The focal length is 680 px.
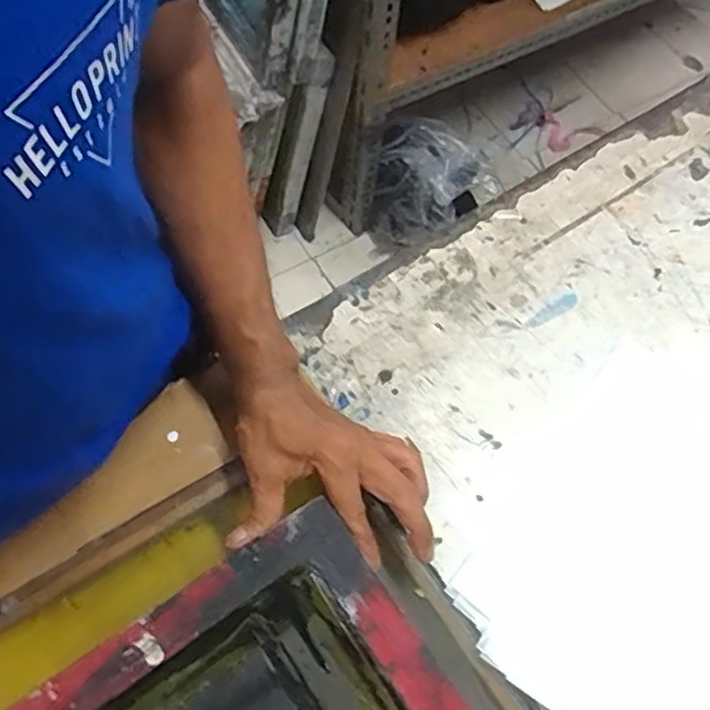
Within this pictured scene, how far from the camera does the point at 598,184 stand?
2.087 feet

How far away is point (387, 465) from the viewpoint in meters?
0.457

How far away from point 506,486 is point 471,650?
11.9 centimetres

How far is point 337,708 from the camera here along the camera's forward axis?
43.3 centimetres

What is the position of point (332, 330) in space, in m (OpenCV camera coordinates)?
(-0.019, -0.020, 0.556)

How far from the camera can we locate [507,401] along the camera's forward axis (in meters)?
0.539

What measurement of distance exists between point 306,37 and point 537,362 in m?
0.741

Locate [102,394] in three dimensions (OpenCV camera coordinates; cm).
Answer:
(-13.3, 2.1, 36.0)

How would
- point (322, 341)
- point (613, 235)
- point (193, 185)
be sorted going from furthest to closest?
point (613, 235), point (322, 341), point (193, 185)

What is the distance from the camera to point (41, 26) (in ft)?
0.644

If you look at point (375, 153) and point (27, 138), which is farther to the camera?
point (375, 153)

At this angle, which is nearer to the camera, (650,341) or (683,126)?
(650,341)

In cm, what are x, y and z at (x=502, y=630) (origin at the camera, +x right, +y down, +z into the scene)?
(10.0, 18.8, 46.4)

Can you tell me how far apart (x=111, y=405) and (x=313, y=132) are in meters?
1.007

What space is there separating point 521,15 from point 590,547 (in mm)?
1090

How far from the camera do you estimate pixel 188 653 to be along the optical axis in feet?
1.437

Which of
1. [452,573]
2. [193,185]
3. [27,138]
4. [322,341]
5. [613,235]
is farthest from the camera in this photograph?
[613,235]

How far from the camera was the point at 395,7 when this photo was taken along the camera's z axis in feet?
3.420

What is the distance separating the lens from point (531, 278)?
0.589 metres

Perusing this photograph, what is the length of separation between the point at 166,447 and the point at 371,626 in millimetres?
199

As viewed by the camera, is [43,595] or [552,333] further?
[552,333]

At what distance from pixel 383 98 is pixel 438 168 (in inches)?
7.16

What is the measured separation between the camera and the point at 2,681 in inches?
17.99
